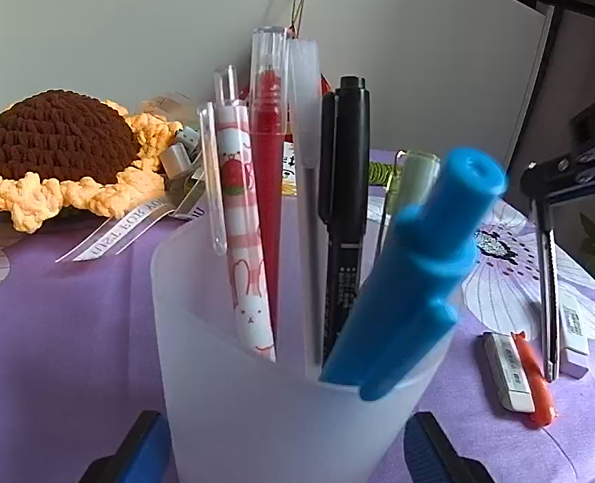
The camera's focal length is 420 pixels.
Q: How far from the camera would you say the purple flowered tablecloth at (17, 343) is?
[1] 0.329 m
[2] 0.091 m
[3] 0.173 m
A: [3]
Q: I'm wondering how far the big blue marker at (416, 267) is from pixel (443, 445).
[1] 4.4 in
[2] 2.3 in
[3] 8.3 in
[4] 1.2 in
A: [2]
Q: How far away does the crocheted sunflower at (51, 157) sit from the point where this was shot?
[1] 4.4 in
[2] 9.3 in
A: [2]
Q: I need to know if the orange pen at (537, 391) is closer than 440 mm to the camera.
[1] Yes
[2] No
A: [1]
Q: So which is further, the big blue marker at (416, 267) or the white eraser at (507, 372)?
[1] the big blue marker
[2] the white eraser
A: [2]
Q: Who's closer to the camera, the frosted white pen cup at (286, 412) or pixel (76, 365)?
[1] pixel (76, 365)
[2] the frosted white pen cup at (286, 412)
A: [2]
